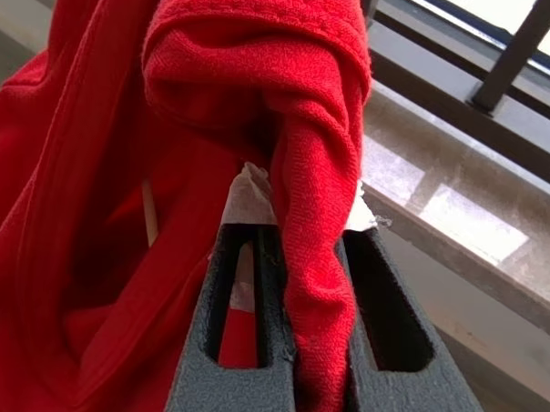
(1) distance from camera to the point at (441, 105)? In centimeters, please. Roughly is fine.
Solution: About 51 centimeters from the camera.
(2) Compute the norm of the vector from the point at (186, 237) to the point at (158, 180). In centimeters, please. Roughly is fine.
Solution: That's roughly 2 centimeters.
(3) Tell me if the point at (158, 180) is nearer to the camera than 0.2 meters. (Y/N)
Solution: Y
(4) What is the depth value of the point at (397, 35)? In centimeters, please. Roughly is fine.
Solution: The point at (397, 35) sits about 52 centimeters away.
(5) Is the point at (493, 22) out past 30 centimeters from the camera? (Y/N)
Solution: Y
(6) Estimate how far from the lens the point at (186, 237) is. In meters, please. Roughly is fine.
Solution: The camera is 0.13 meters from the point at (186, 237).
